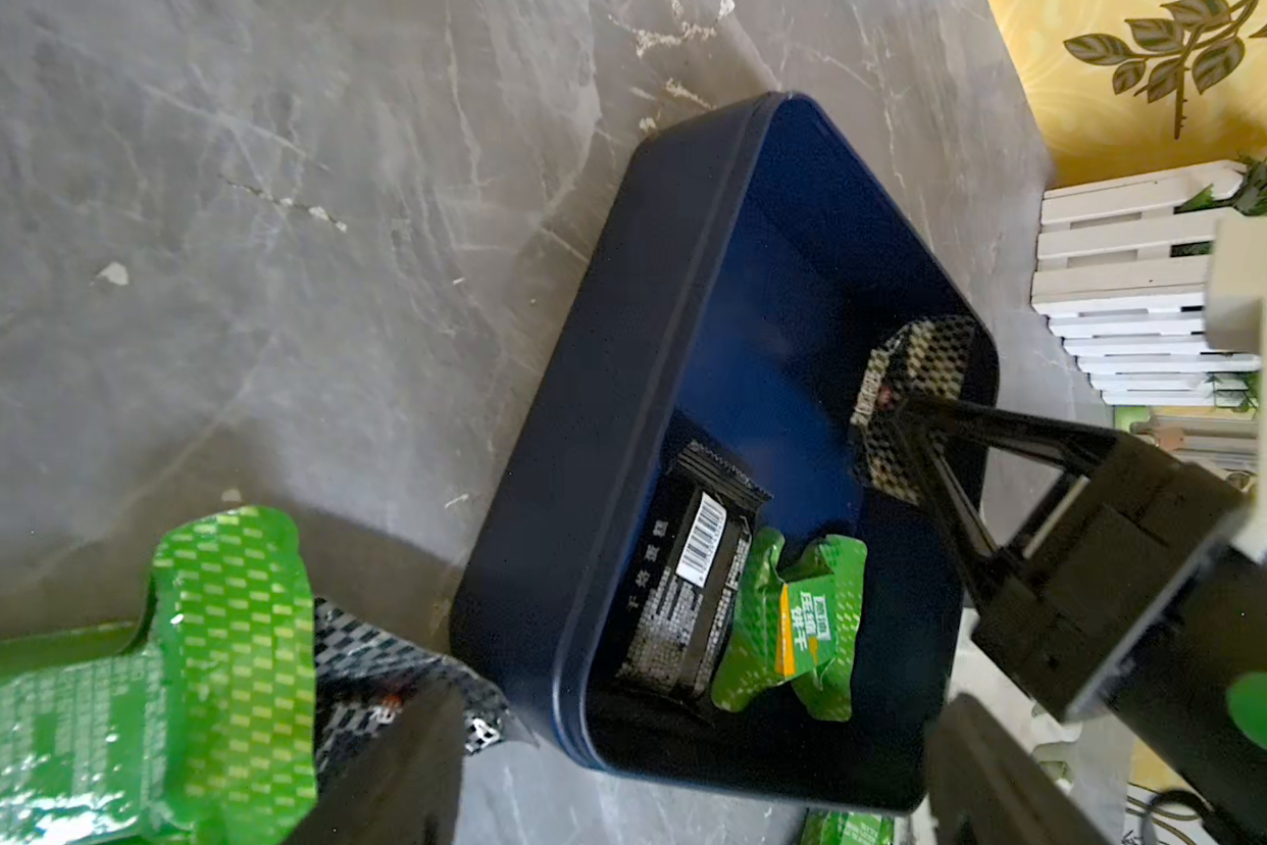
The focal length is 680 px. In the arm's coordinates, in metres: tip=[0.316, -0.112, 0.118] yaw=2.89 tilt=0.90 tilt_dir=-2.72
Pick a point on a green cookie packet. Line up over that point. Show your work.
Green cookie packet: pixel (797, 614)
Going straight down, the gripper lands at: (376, 568)
Error right in the image ≈ 0.149 m
Error up in the image ≈ -0.041 m
Image right, in the arm's axes = (cos(yaw), sin(yaw)) = (cos(2.89), sin(2.89)) = (-0.969, 0.249)
Image up, in the arm's axes = (-sin(yaw), cos(yaw)) = (-0.249, -0.969)
Move = error right × image right + error up × image up = 0.149 × (-0.969, 0.249) + (-0.041) × (-0.249, -0.969) = (-0.134, 0.077) m
Target = tip + move = (0.316, -0.112) + (-0.134, 0.077) = (0.182, -0.035) m
Distance to move = √((-0.134)² + 0.077²) = 0.155 m
Lined up already (within 0.02 m)? 0.155 ≥ 0.02, so no
